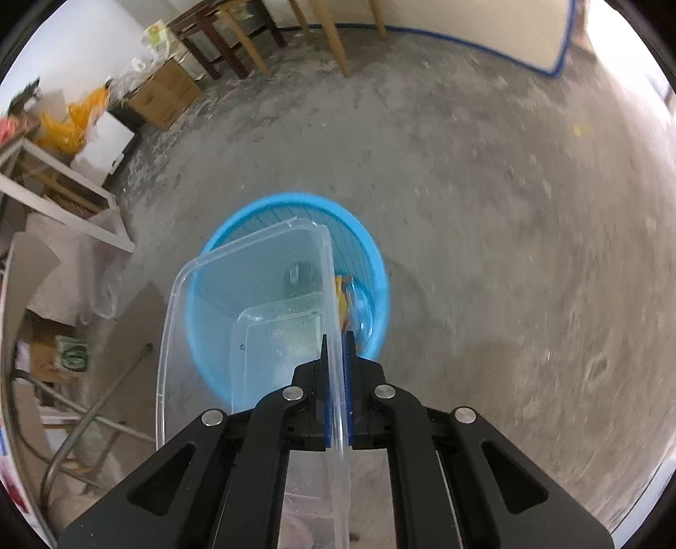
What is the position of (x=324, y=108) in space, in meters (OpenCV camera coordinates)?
(-0.030, -0.480, 0.617)

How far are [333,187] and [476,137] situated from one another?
0.356m

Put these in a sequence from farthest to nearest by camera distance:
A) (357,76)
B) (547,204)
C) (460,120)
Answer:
(357,76), (460,120), (547,204)

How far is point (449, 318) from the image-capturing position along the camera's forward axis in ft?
1.336

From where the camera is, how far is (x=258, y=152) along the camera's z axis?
637 mm

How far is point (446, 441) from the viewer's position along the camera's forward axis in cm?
6.0

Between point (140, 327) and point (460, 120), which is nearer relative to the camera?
point (460, 120)

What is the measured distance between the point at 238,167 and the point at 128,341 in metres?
0.662

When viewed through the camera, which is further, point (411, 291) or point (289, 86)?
point (289, 86)

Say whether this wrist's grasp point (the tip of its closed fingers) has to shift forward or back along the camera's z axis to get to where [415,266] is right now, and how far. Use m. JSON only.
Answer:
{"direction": "forward", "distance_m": 0.316}

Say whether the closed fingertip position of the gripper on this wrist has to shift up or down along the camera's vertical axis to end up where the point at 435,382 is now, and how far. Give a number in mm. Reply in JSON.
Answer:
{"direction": "down", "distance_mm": 136}

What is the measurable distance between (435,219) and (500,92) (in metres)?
0.502

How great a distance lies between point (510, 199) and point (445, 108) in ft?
0.976

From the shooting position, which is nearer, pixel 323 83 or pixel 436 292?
pixel 436 292

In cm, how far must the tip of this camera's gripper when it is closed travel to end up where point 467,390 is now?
35.8

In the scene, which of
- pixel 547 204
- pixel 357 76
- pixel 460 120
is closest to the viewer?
pixel 547 204

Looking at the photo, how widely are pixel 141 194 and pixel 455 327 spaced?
1.172 metres

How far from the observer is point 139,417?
569 mm

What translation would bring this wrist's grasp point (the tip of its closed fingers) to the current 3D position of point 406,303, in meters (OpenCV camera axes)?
(0.121, 0.005, 0.305)

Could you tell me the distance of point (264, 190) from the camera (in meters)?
0.589

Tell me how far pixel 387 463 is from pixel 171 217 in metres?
0.866

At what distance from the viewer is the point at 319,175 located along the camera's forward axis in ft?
1.817

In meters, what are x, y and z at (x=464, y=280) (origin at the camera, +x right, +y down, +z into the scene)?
(0.223, 0.001, 0.413)

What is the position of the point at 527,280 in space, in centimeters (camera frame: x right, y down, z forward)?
(34.6, 0.1, 37.6)

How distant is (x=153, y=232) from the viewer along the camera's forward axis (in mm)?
710

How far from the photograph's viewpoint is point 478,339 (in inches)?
15.12

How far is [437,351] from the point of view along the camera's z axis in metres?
0.400
